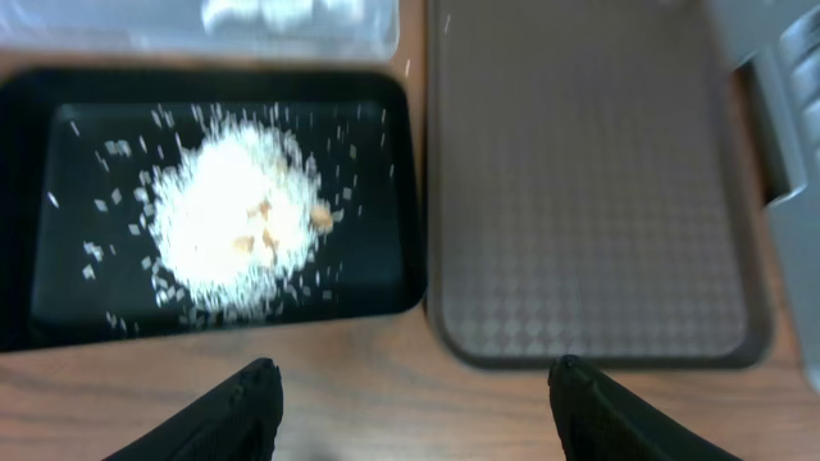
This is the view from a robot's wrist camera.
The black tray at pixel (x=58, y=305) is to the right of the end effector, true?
No.
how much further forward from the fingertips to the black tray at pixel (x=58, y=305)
6.0 inches.
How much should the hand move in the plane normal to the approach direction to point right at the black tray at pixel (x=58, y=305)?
9.2 inches left; 3.6 inches down.
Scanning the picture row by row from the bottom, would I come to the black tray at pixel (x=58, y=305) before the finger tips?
No.
